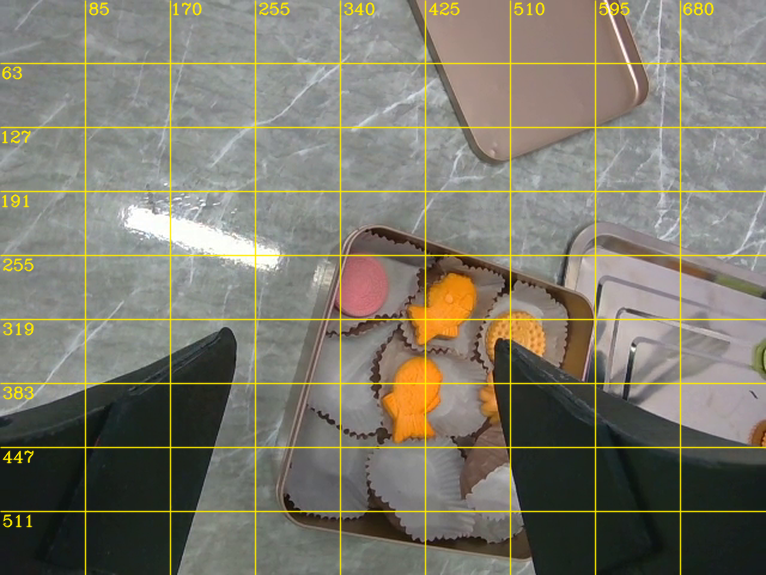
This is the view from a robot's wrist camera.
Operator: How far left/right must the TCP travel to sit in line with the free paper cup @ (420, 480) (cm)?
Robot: 3.3 centimeters right.
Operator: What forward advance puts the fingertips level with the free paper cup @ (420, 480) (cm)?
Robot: Roughly 2.4 centimeters.
